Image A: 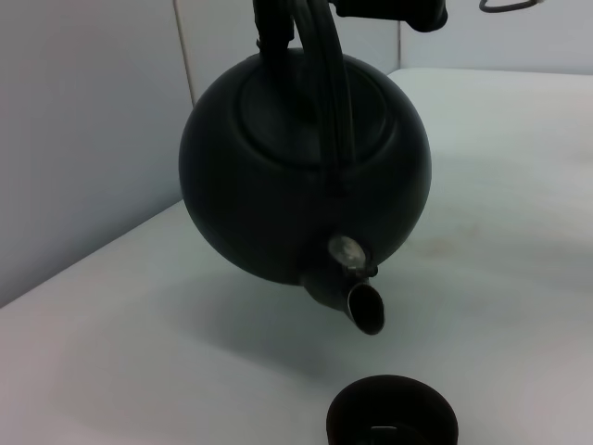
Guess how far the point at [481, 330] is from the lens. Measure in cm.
approx. 30.6 cm
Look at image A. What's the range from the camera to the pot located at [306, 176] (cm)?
approx. 22.6 cm
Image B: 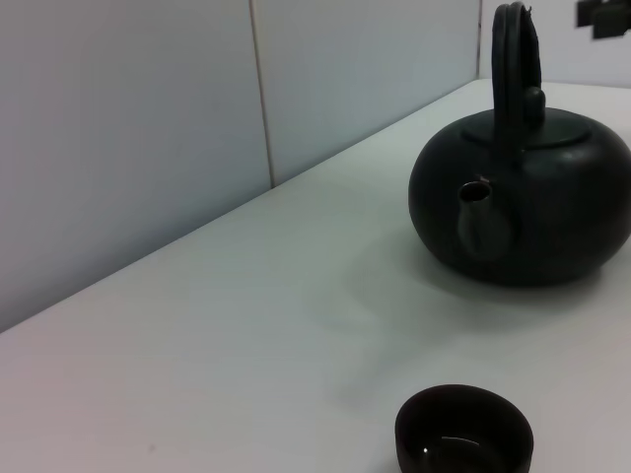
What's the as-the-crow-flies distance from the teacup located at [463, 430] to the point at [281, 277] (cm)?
approx. 17.2 cm
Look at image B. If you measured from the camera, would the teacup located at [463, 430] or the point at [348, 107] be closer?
the teacup located at [463, 430]
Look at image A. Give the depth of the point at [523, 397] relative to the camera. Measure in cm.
approx. 26.4 cm
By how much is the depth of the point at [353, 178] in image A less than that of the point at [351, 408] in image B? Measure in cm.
5.7 cm
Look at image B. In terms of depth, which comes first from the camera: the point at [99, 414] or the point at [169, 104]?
the point at [99, 414]
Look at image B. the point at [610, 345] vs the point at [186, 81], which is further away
the point at [186, 81]
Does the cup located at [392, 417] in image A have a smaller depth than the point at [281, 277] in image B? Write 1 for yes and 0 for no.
1
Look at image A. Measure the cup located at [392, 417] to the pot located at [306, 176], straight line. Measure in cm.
approx. 11.5 cm
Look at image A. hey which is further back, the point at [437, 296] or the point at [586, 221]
the point at [586, 221]
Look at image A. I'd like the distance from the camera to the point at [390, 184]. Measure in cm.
approx. 23.5 cm
